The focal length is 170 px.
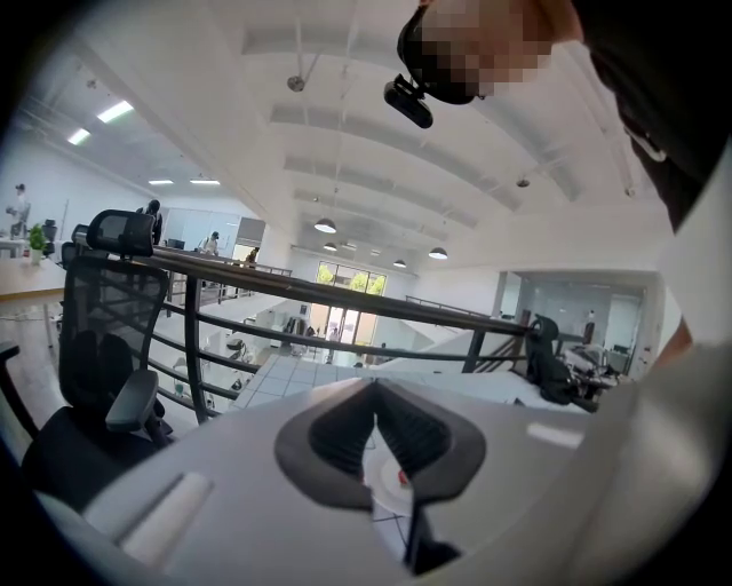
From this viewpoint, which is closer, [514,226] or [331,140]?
[331,140]

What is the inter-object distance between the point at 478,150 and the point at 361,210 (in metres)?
3.556

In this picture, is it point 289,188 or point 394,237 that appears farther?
point 394,237

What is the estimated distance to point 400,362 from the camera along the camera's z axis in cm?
240.3

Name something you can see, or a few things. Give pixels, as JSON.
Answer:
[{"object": "plate", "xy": [387, 486]}]

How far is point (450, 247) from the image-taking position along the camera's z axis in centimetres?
548.4

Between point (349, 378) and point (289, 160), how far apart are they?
499.4cm

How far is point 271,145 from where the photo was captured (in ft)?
8.738

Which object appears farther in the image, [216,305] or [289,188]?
[289,188]

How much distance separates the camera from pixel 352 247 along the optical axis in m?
6.458

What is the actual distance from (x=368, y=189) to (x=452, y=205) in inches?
91.10

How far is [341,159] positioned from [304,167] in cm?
101.7

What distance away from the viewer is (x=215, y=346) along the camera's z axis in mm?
2629

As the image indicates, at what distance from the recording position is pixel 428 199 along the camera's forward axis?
13.809ft

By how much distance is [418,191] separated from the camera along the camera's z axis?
401.7 centimetres

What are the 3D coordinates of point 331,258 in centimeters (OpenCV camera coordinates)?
(-149.1, -133.8, 643.2)

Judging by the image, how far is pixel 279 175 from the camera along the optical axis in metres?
3.520

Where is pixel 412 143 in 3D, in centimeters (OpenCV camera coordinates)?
(77.4, -273.9, 252.2)
